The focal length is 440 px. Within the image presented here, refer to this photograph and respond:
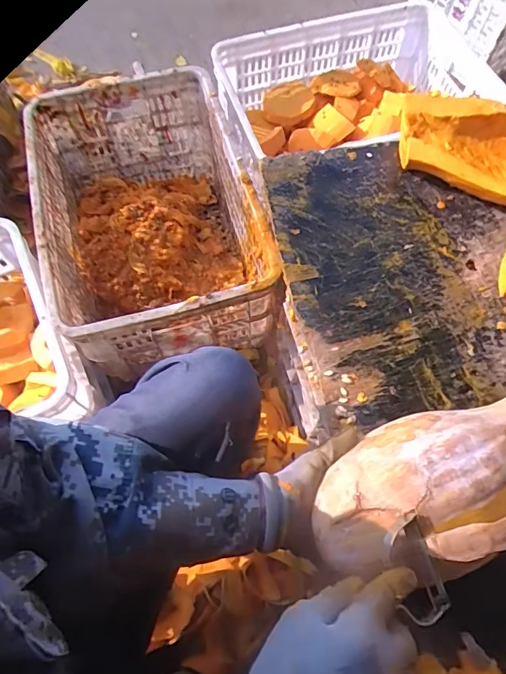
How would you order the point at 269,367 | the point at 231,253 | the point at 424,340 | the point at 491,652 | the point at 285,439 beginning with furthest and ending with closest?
the point at 231,253 > the point at 269,367 > the point at 285,439 > the point at 424,340 > the point at 491,652

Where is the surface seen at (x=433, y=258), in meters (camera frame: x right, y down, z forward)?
(0.281, -0.123, 0.684)

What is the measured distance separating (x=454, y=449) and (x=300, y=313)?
29.3 cm

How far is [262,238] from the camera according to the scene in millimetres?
713

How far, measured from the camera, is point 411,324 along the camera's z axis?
63.7 centimetres

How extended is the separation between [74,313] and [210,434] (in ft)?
1.461

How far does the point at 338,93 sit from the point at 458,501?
3.032ft

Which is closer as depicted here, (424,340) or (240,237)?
(424,340)

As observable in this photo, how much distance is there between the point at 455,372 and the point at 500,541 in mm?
265

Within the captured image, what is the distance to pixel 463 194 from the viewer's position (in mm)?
740

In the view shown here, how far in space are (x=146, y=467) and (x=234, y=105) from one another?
742mm

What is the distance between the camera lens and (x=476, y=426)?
45.3 cm

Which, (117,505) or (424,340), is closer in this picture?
(117,505)

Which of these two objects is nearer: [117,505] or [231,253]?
[117,505]

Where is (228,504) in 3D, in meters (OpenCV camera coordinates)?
(-0.023, 0.158, 0.415)

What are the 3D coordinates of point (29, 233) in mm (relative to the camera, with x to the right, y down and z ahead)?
(-510, -236, 1003)

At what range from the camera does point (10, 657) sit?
264 millimetres

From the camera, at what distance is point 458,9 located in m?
1.212

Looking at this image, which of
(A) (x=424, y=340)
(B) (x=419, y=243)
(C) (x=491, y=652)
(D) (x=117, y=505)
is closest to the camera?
(D) (x=117, y=505)

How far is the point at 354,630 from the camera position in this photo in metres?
0.304

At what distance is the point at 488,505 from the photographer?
0.404 meters

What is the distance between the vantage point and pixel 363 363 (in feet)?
2.008

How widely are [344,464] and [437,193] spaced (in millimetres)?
516
